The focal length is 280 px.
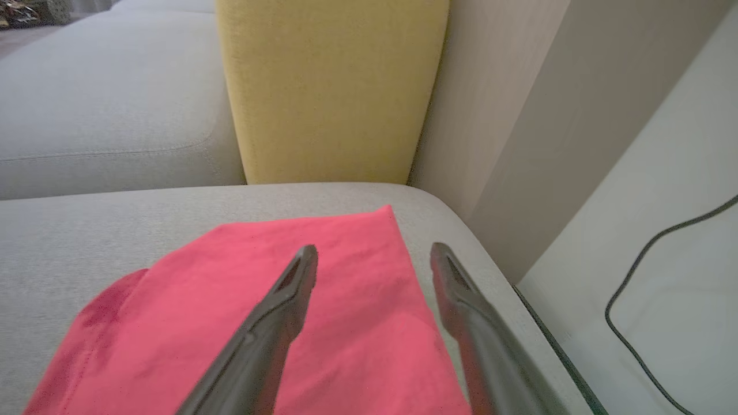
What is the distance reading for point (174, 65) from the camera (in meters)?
0.624

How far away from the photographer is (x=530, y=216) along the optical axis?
447mm

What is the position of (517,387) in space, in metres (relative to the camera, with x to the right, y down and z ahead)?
(0.031, 0.033, 0.059)

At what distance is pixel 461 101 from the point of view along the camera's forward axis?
1.363 feet

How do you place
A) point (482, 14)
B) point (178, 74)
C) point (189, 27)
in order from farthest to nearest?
point (189, 27) → point (178, 74) → point (482, 14)

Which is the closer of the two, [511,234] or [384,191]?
[384,191]

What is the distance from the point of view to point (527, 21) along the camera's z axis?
0.302m

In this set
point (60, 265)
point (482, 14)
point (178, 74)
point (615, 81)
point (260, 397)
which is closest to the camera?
point (260, 397)

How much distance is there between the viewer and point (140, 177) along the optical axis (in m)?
0.435

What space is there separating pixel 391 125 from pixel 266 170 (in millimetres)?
215

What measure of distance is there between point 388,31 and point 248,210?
0.285m

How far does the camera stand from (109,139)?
42.1 centimetres

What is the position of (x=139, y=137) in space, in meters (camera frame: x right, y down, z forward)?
(-0.362, -0.146, 0.436)

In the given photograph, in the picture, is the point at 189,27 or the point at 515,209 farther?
the point at 189,27

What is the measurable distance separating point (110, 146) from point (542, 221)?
2.257 feet

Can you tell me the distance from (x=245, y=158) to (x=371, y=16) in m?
0.284

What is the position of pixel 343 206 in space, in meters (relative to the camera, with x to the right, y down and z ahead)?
(-0.031, -0.029, 0.348)

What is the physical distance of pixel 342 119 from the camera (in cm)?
42.5

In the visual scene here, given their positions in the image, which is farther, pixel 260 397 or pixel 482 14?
pixel 482 14

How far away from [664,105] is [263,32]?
0.496 meters

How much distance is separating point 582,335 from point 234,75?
65.5cm

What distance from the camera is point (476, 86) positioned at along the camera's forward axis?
38.5cm

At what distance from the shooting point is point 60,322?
0.188m
